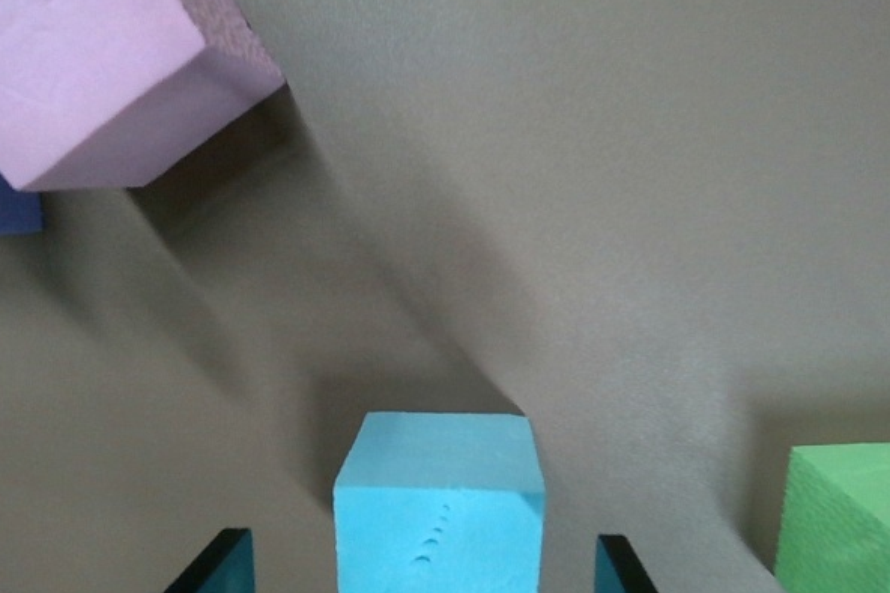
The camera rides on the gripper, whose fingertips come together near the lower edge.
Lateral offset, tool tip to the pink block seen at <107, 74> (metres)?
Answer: Left: 0.074 m.
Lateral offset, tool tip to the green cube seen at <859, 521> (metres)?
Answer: Right: 0.139 m.
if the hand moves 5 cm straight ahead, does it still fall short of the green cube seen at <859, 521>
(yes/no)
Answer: No.
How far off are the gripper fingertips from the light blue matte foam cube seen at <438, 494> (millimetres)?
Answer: Roughly 20 mm.
